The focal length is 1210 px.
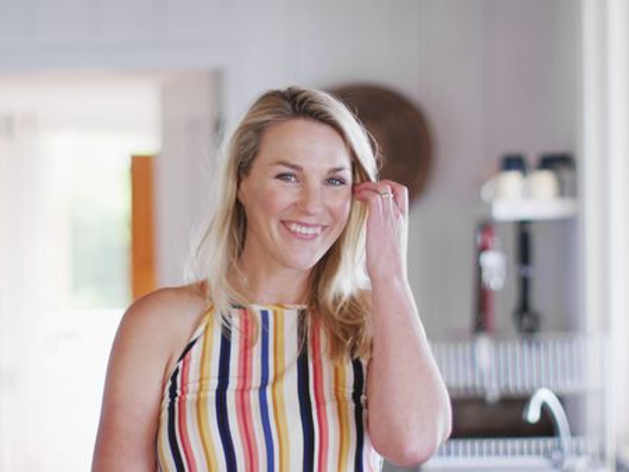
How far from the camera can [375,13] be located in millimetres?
4206

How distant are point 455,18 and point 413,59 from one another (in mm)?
198

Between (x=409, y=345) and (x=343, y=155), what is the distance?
0.24 meters

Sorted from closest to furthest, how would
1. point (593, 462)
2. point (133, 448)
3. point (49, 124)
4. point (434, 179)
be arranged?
point (133, 448) → point (593, 462) → point (434, 179) → point (49, 124)

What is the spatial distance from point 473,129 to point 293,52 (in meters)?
0.67

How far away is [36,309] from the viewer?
21.7ft

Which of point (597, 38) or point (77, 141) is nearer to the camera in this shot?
point (597, 38)

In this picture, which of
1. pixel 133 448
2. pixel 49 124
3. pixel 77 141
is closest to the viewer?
pixel 133 448

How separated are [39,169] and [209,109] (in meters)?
3.16

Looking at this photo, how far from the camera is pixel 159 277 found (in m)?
4.65

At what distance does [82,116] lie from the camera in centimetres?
846

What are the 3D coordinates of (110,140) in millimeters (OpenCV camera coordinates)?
(-1756, -824, 10373)

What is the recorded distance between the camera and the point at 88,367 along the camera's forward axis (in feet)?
28.0

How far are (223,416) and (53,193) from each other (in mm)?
8239

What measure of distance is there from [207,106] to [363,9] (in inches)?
25.5

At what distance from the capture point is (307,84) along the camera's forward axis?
13.8ft

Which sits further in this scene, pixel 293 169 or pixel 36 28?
pixel 36 28

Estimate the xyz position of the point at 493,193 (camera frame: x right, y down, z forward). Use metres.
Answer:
(0.53, -0.13, 3.63)

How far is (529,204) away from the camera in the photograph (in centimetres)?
356

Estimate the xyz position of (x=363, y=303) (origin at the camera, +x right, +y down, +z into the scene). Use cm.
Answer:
(6, 9, 155)

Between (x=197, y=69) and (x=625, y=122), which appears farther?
(x=197, y=69)

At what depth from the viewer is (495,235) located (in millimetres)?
4127

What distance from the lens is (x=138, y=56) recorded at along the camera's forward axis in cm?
420
